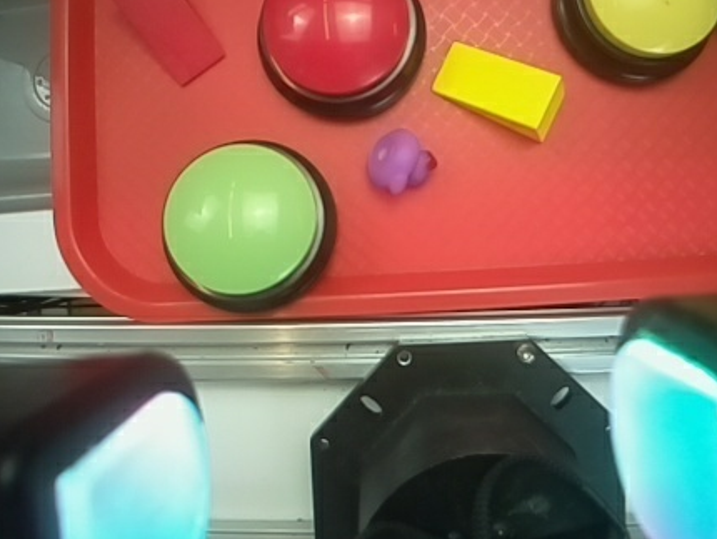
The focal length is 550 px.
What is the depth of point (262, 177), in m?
0.250
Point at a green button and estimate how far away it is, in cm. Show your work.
Location: (240, 221)
Edges: (162, 226), (332, 226)
Size in pixels = 332 - 162 = 170 px
Real size ~ 7.8 cm
Depth = focal length * real size / size in pixels = 550 * 7.8 / 170 = 25.2 cm
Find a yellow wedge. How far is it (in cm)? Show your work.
Location: (496, 90)
Edges: (443, 60), (557, 112)
Size in pixels = sqrt((557 - 443)**2 + (112 - 60)**2) = 125 px
Real size ~ 6.5 cm
Depth = focal length * real size / size in pixels = 550 * 6.5 / 125 = 28.6 cm
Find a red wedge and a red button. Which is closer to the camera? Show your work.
Red wedge: at (164, 20), depth ~ 29.0 cm
Red button: at (342, 27), depth ~ 25.7 cm
Comparison: 25.7 < 29.0
Closer: red button
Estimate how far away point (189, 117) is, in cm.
29.2
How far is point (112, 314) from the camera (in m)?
0.286
